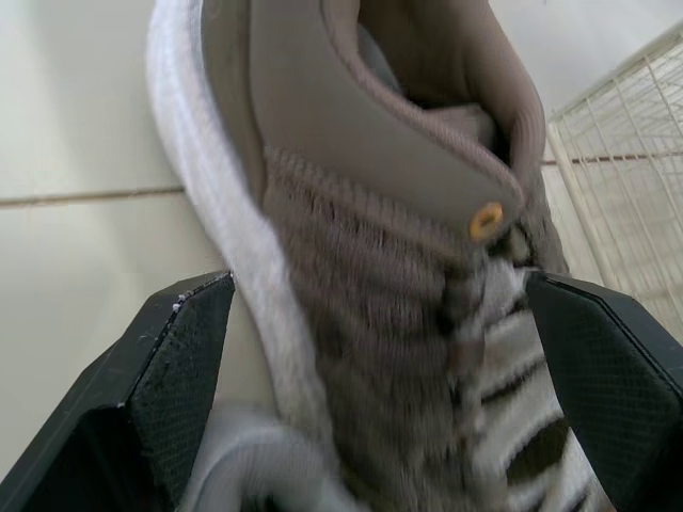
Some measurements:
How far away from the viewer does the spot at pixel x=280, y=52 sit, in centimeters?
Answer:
9.1 cm
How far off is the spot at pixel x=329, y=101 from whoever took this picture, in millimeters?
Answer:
87 mm
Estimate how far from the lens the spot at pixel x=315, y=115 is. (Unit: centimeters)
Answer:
8.9 cm
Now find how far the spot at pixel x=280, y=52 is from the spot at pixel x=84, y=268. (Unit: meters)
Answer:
0.086 m
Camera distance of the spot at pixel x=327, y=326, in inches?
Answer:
4.0 in
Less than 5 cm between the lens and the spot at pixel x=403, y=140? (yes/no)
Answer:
no
